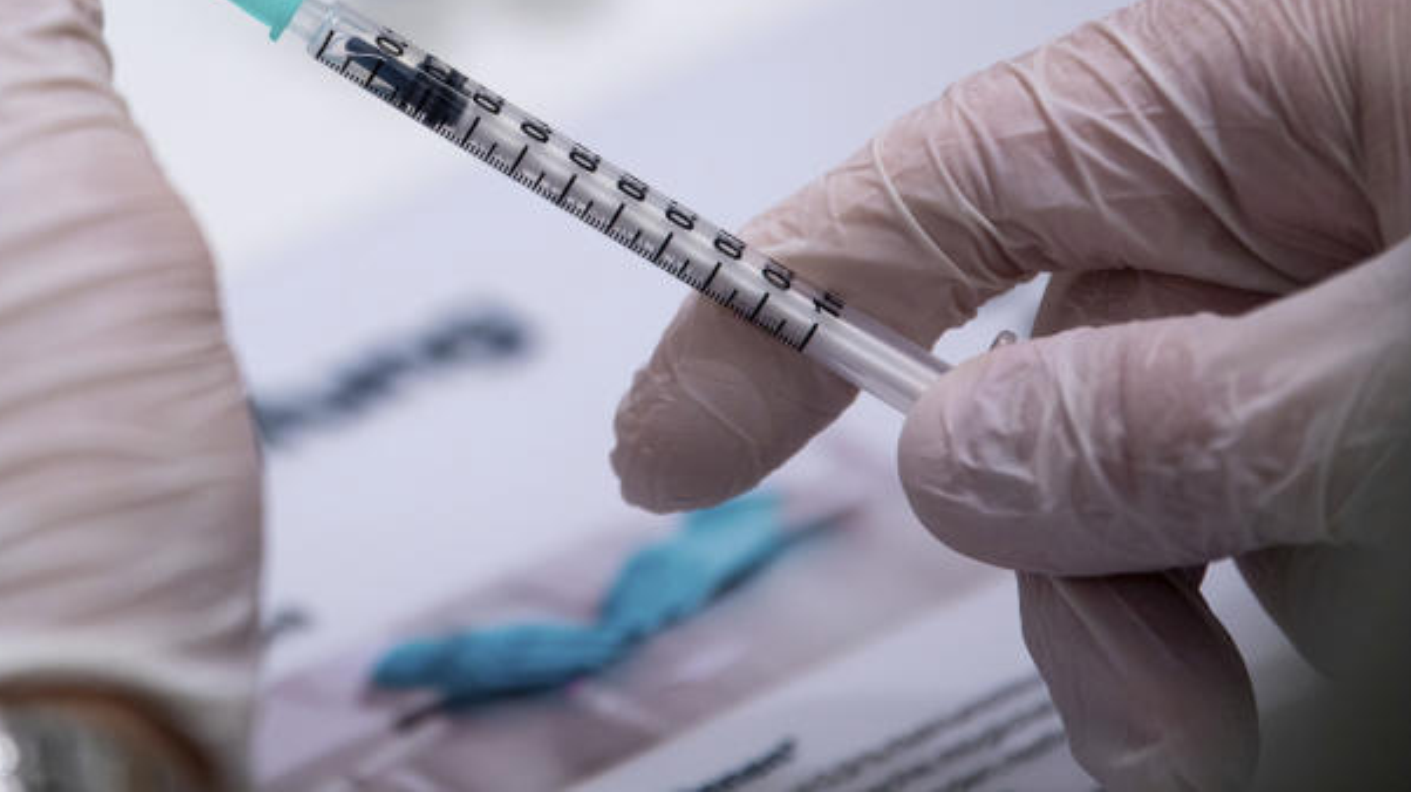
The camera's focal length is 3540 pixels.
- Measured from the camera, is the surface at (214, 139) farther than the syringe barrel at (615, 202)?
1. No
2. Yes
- 2
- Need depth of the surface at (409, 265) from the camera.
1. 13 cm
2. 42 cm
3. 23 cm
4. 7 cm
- 2
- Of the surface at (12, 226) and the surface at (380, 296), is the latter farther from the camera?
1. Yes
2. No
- 1
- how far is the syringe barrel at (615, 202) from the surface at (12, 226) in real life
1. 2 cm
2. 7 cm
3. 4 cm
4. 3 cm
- 2
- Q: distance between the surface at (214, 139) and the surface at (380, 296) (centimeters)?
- 4 cm
